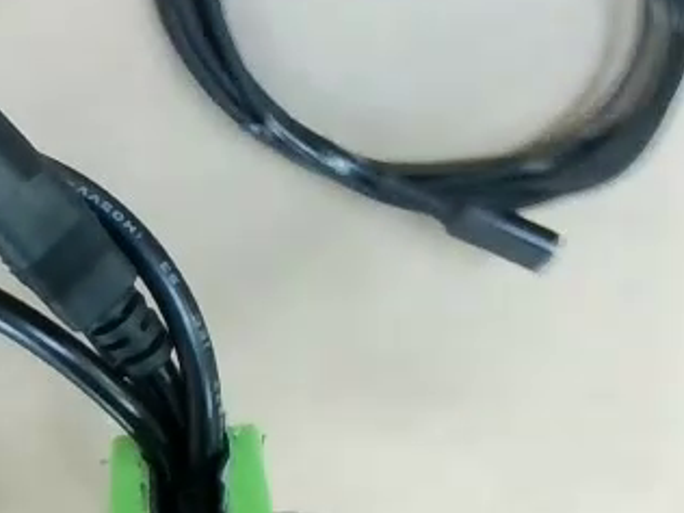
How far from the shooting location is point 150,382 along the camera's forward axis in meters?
0.132

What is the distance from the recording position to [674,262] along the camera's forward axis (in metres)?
0.272

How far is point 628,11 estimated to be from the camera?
24.0 cm

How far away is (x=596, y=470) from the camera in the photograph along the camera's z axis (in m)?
0.299

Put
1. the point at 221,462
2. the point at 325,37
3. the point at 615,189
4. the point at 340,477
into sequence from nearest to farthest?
the point at 221,462
the point at 325,37
the point at 615,189
the point at 340,477

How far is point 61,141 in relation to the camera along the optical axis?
0.234 meters

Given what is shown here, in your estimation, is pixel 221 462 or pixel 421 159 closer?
pixel 221 462

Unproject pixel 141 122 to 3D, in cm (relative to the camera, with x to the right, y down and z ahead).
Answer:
(-6.1, -4.2, 23.5)

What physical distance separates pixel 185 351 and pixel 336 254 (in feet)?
0.419

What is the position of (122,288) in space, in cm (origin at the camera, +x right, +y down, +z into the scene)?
(-3.5, 0.5, 12.2)

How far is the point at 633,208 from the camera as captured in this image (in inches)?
10.37

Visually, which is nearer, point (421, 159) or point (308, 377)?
point (421, 159)

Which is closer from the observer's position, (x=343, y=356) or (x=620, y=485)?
(x=343, y=356)

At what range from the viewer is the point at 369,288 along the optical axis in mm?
262

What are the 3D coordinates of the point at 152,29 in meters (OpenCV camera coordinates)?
(-0.055, -0.069, 0.225)

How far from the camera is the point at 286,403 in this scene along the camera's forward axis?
273 millimetres

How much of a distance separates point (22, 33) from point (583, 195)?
0.189 meters

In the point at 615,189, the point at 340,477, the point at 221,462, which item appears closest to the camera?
the point at 221,462

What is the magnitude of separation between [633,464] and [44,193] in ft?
0.878

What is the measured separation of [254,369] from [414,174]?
87mm

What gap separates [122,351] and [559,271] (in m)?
0.181

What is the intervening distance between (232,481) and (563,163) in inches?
6.32

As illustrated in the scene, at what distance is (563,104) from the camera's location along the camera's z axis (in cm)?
24.8
